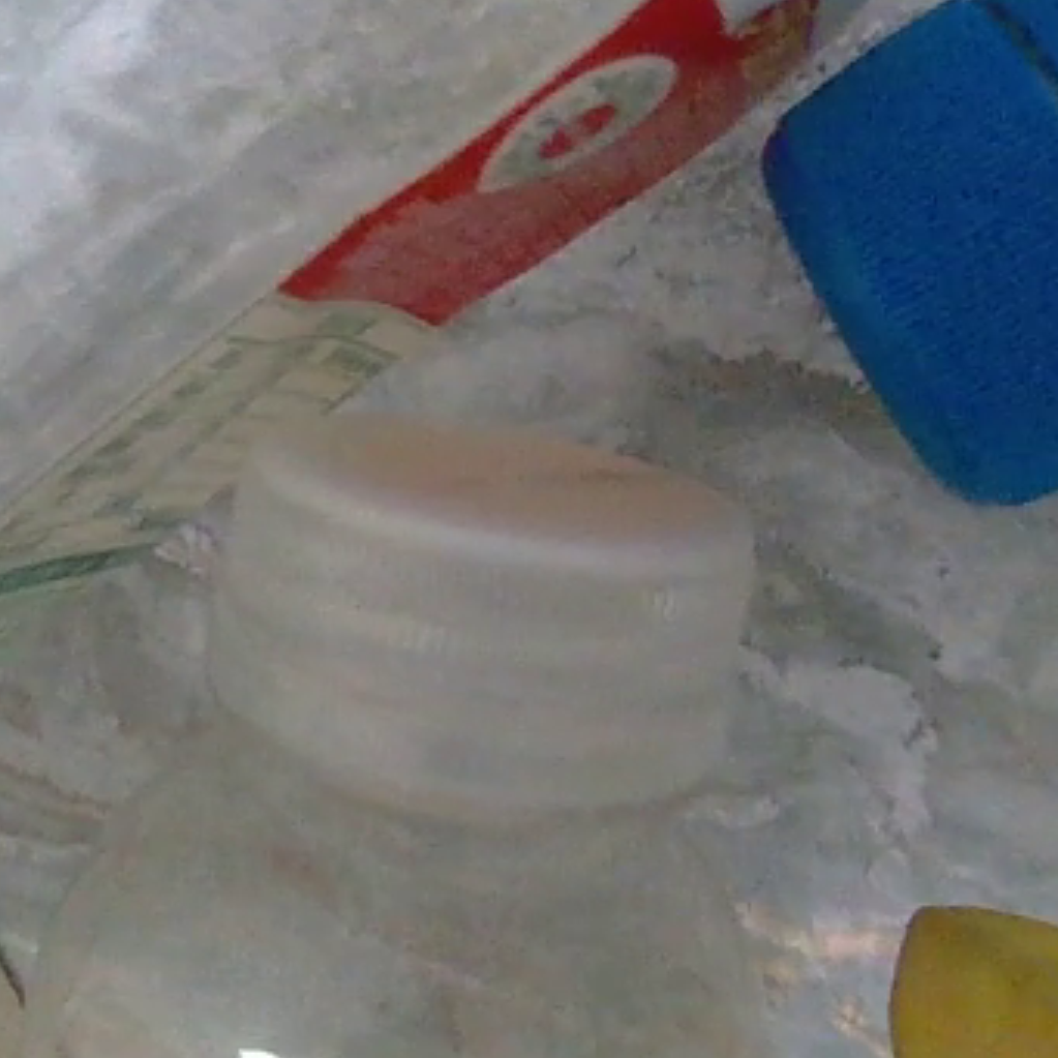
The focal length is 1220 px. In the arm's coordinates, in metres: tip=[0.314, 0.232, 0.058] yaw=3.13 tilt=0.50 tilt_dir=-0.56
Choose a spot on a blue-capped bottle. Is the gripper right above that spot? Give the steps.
Blue-capped bottle: at (1037, 243)
Going straight down, the gripper lands at: (543, 780)
Gap right in the picture: about 0.040 m
Gap up in the picture: about 0.054 m
Picture right, in the arm's axes = (cos(yaw), sin(yaw)) = (cos(3.13), sin(3.13)) = (-1.000, 0.012)
Picture up, in the arm's axes = (-sin(yaw), cos(yaw)) = (-0.012, -1.000)
Move = gap right * picture right + gap up * picture up = 0.040 * (-1.000, 0.012) + 0.054 * (-0.012, -1.000) = (-0.041, -0.054) m
Target = tip + move = (0.314, 0.232) + (-0.041, -0.054) = (0.273, 0.178) m
Length of the move = sqrt((-0.041)^2 + (-0.054)^2) = 0.068 m
Lined up (within 0.02 m)? 0.068 >= 0.02, so no
